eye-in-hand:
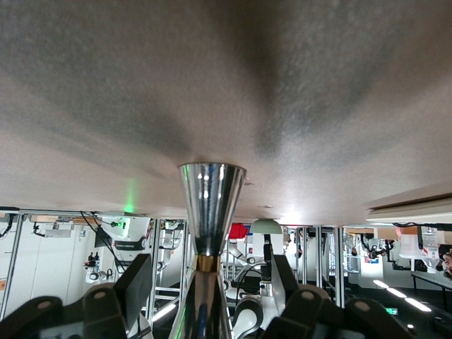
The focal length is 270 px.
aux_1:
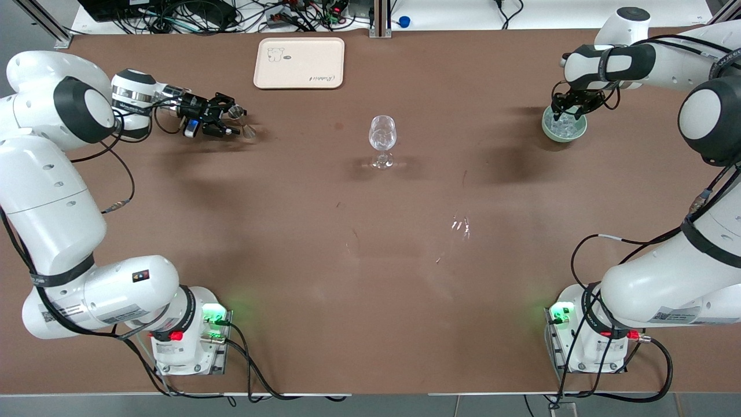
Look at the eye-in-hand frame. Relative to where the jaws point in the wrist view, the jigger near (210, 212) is 41 millimeters up.
